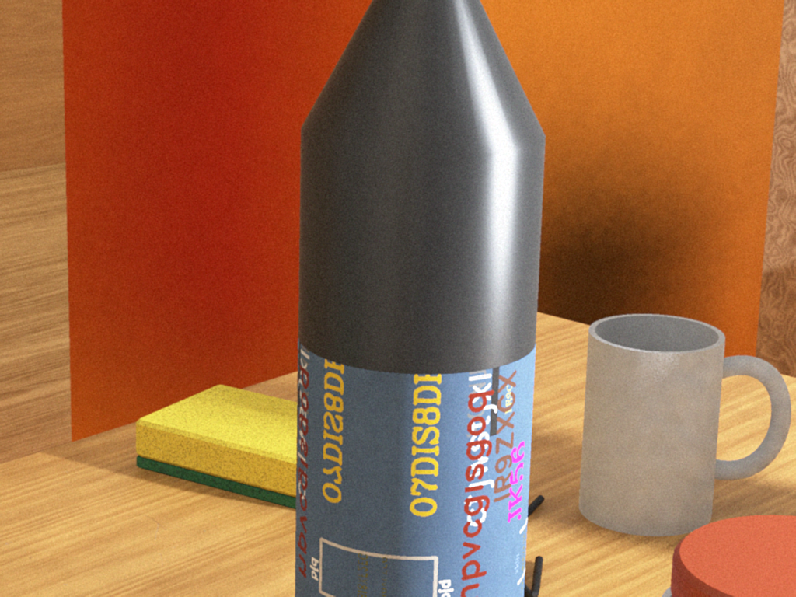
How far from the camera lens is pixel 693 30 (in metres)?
2.13

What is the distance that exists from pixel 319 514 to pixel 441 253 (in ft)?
0.37

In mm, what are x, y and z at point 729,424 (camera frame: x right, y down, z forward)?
(189, 72, 1092)

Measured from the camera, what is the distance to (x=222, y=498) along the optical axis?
0.96 m

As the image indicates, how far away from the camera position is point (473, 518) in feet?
2.26

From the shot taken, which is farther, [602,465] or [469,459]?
[602,465]

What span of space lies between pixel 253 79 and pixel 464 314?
54.52 inches

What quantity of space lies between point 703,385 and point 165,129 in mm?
1294

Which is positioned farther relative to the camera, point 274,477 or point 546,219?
point 546,219

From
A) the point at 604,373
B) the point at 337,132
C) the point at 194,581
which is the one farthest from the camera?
the point at 604,373

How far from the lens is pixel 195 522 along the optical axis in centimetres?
93.2

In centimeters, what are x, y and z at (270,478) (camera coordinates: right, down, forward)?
(-6.4, 9.0, 95.5)

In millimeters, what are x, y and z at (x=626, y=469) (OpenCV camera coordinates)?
(111, 82, 925)

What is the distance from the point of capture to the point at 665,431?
0.92 m

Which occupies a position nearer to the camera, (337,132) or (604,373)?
(337,132)

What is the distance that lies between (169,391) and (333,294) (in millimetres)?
1557

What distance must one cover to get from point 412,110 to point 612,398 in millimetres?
310

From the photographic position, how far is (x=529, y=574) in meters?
0.88

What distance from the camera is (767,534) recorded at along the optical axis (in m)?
0.62

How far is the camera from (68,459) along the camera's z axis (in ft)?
3.31

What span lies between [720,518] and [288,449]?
21.9cm

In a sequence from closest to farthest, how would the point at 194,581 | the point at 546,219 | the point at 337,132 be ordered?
1. the point at 337,132
2. the point at 194,581
3. the point at 546,219

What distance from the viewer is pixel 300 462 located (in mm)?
709
